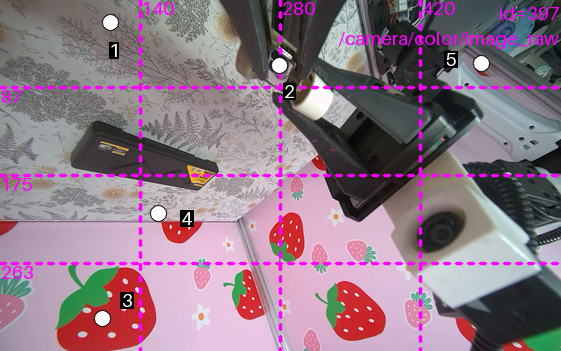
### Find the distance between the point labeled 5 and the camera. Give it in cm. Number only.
57.7

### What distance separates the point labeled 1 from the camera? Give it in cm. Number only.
22.9

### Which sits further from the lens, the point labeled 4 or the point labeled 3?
point labeled 4

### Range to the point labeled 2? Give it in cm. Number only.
9.6

